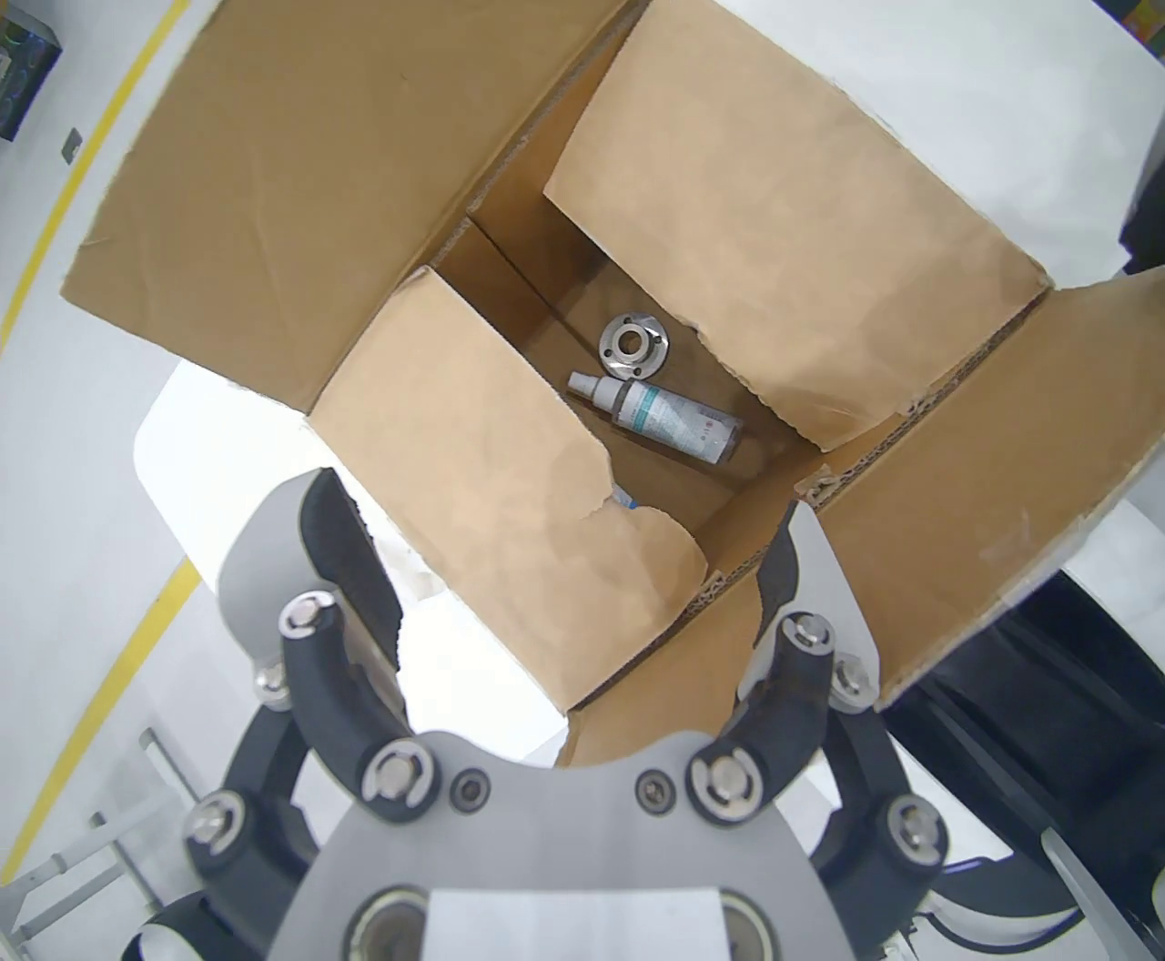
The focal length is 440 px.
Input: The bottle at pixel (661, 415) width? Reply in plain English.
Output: About 3.8cm across.
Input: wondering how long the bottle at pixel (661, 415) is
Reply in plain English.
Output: It measures roughly 14.0cm.
